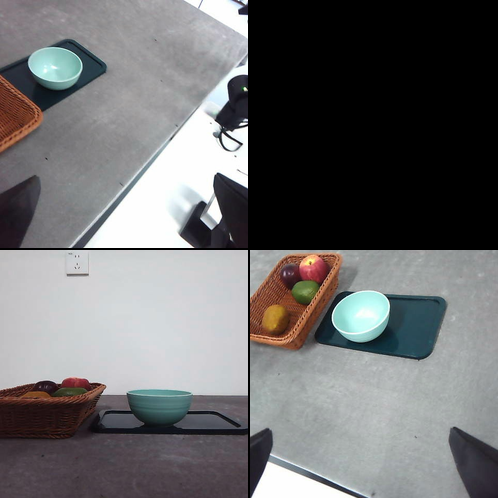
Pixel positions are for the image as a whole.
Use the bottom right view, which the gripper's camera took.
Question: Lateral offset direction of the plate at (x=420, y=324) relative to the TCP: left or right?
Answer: Hmm, right.

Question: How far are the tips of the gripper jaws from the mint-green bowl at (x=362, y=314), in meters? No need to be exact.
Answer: Approximately 0.44 m.

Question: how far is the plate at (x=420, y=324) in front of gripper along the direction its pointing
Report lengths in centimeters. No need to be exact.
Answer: That'd be 40 cm.

